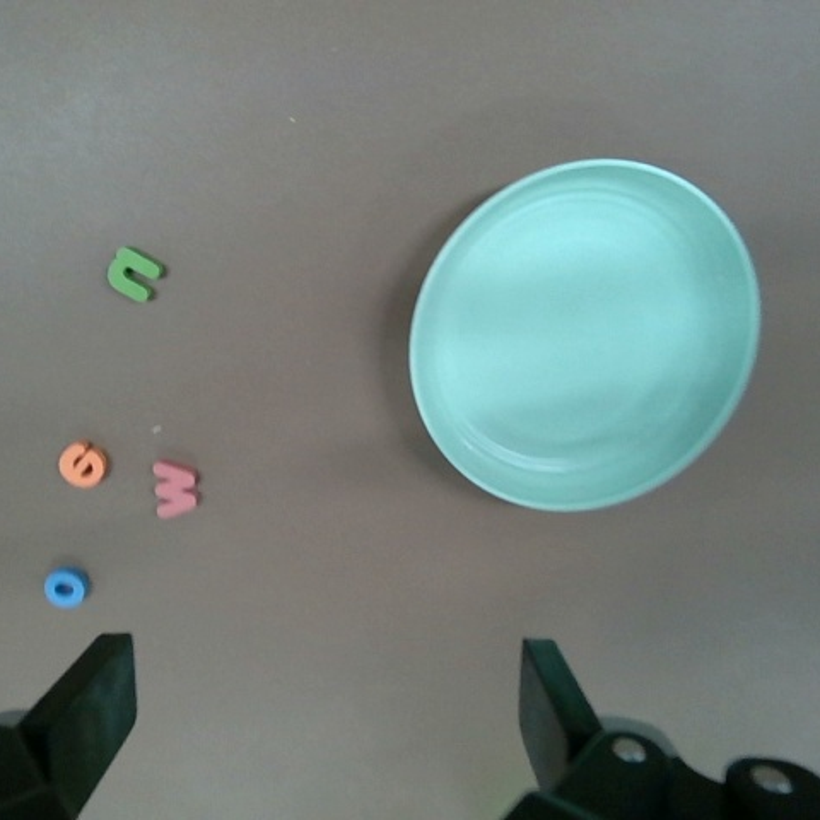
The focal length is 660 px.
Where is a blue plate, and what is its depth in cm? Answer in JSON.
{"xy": [586, 325], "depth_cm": 38.4}
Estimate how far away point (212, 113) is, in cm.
34.1
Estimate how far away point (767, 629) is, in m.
0.47
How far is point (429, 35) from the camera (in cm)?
33.5
